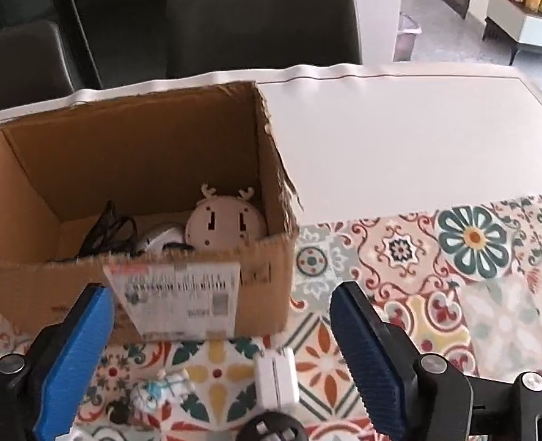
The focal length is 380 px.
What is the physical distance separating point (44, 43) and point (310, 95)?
1.547 feet

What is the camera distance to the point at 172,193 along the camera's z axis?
35.8cm

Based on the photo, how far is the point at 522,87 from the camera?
21.18 inches

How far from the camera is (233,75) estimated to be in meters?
0.535

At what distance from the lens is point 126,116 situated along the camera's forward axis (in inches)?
10.90

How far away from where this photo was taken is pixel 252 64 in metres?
0.690

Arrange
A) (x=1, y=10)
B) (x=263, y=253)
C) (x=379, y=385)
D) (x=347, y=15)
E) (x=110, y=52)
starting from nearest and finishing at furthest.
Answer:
1. (x=379, y=385)
2. (x=263, y=253)
3. (x=347, y=15)
4. (x=1, y=10)
5. (x=110, y=52)

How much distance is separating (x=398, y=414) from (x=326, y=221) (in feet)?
1.043

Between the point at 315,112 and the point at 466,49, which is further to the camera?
the point at 466,49

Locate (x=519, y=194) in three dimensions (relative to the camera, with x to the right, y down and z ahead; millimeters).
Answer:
(317, -25, 401)

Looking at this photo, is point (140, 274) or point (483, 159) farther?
point (483, 159)

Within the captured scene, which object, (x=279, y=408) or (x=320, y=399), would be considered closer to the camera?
(x=279, y=408)

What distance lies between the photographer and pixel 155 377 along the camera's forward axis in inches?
11.47

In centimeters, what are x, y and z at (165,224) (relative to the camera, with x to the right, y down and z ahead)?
(-9.8, 0.5, 34.2)

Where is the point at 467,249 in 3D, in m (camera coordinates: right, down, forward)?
(0.208, 0.033, 0.360)

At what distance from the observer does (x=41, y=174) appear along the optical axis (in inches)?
12.24

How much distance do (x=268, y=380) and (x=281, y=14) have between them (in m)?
0.639

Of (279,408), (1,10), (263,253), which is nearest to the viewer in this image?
(263,253)

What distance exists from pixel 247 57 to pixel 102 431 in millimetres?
659

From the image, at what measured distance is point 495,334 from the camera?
304 millimetres

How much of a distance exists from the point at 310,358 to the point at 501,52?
2.669m

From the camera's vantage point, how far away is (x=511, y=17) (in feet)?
5.773

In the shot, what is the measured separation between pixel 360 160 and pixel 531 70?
7.684ft
